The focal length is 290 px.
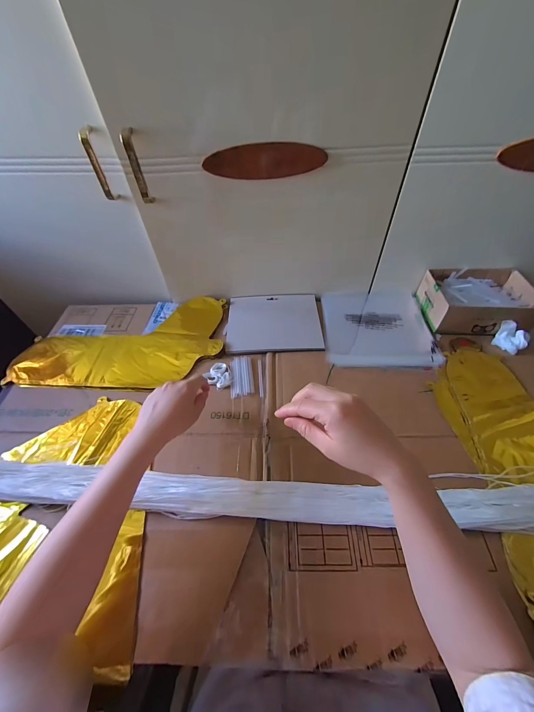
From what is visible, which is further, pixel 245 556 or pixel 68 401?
pixel 68 401

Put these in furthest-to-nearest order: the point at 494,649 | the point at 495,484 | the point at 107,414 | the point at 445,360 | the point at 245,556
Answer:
the point at 445,360 > the point at 107,414 > the point at 495,484 > the point at 245,556 > the point at 494,649

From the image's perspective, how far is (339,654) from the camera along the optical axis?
305 mm

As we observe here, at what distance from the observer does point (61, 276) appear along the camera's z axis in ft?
2.842

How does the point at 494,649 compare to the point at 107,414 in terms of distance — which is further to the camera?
the point at 107,414

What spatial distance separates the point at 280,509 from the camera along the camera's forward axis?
38.3 cm

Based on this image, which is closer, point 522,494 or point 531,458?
point 522,494

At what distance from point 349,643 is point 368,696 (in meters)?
0.152

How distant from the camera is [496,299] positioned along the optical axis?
573 millimetres

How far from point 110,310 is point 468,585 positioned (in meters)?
0.753

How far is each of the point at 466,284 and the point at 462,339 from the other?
0.118 metres

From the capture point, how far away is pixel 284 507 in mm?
383

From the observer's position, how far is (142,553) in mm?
359

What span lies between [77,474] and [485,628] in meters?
0.493

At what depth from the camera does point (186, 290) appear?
67.0cm

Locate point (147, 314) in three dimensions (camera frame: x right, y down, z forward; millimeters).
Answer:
(-274, -96, 653)

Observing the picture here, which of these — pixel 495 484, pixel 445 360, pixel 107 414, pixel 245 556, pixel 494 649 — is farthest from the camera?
pixel 445 360

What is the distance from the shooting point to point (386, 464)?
25.8 centimetres

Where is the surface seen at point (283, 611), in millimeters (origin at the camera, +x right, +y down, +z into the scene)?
(19, 293, 327)

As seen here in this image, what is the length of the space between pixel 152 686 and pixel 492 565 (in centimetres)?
74.4

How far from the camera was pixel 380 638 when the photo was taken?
31.2cm

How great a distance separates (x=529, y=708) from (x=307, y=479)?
25.5cm

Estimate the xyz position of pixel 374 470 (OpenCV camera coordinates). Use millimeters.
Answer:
(98, 105, 261)
